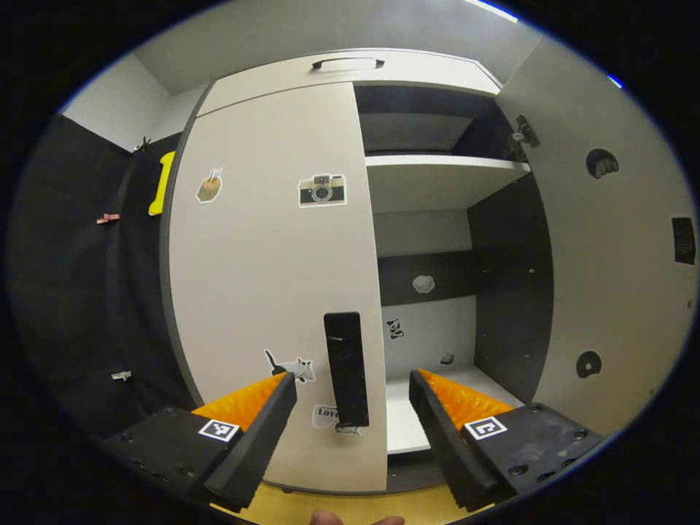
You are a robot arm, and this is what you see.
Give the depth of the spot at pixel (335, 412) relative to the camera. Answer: Around 0.223 metres.
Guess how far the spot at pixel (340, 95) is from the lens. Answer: Around 0.242 metres.
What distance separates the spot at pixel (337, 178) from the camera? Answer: Around 0.235 metres.
